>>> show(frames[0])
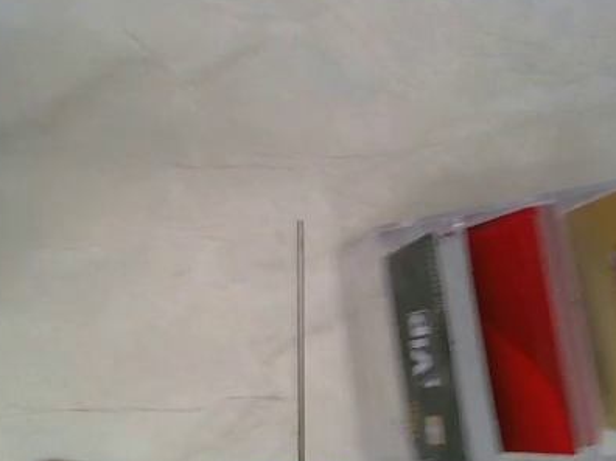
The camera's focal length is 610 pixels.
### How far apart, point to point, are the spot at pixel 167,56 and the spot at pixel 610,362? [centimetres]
25.0 cm

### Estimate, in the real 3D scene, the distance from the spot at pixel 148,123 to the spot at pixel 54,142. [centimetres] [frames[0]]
5.1 cm

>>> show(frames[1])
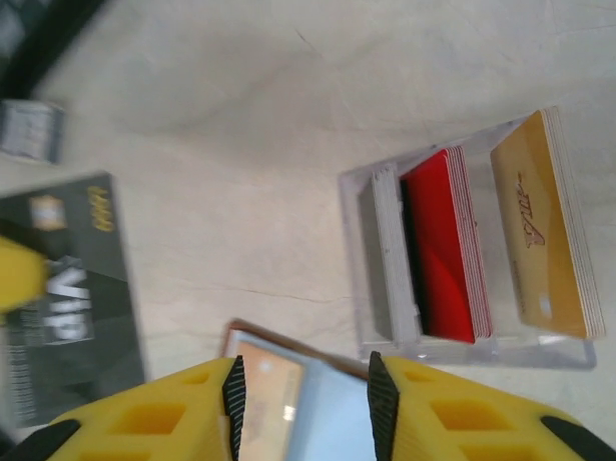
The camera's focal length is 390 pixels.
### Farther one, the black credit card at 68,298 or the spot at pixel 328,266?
The spot at pixel 328,266

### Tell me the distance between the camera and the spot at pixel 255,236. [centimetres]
29.7 cm

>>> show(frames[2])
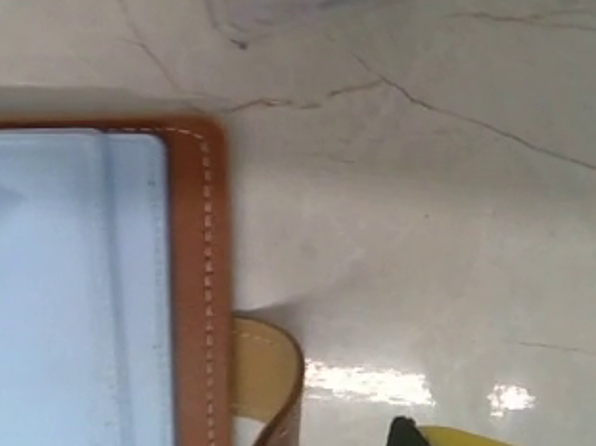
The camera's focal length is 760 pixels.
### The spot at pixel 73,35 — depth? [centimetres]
13.7 cm

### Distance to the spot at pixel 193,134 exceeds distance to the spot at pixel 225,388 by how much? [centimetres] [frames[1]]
25.6 cm

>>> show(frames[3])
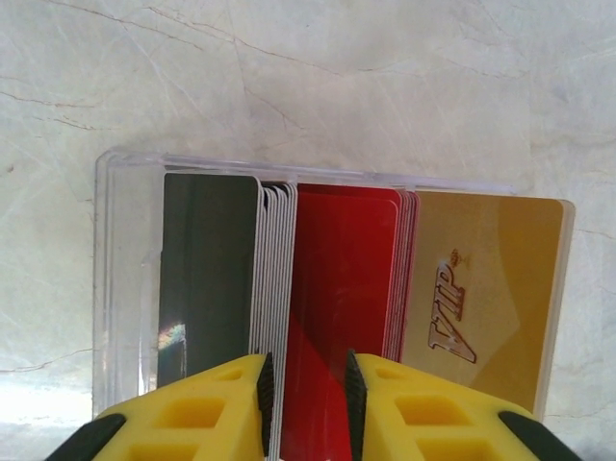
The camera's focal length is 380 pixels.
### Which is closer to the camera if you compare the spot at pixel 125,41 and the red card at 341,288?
The red card at 341,288

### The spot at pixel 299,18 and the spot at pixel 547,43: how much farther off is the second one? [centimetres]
5.0 cm

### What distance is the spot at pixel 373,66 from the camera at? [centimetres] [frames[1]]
26.3 cm

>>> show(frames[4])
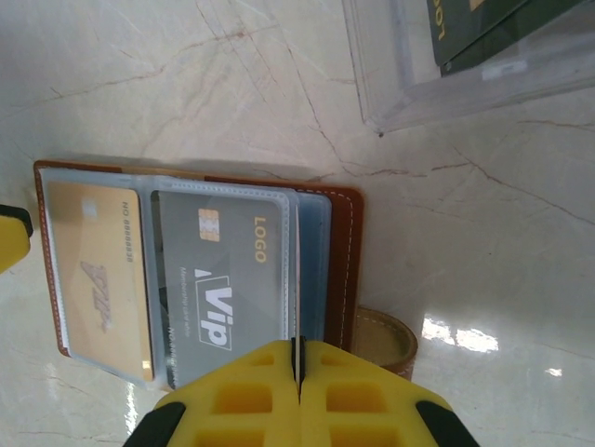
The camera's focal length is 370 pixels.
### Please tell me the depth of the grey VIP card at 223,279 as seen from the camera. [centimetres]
13.2 cm

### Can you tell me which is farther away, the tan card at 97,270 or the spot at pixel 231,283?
The tan card at 97,270

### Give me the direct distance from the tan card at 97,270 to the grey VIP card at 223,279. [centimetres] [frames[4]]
6.7 cm

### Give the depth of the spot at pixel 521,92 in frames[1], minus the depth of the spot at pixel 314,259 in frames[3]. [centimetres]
11.8 cm

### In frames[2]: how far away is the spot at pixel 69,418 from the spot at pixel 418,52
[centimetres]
9.7 cm

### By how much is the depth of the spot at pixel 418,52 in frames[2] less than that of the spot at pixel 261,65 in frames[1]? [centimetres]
16.8 cm

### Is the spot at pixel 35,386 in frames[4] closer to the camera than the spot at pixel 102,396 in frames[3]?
No

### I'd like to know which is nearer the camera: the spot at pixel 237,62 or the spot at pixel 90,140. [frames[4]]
The spot at pixel 237,62

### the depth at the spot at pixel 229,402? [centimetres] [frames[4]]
7.0 cm

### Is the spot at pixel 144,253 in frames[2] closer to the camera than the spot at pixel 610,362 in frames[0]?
Yes

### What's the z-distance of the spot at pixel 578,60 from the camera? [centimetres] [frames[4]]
8.6 cm

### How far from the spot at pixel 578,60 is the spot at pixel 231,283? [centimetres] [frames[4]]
11.7 cm

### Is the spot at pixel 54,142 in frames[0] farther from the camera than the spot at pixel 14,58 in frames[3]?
Yes

